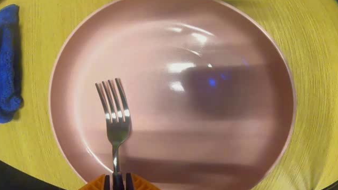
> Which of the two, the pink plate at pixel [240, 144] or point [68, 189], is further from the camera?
point [68, 189]
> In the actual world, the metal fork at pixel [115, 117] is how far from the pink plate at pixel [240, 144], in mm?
111 millimeters
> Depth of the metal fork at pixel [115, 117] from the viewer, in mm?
146 millimeters
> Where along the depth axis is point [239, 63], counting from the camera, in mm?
127 millimeters
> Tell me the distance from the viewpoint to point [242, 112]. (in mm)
131 millimeters
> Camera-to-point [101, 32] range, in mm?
135 millimeters
